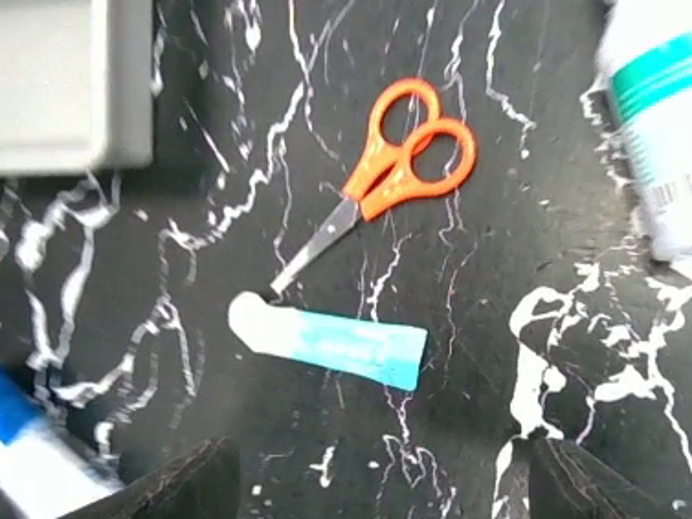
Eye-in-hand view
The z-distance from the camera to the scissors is 10.0 inches.
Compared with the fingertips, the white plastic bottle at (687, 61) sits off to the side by 3.1 inches to the right.
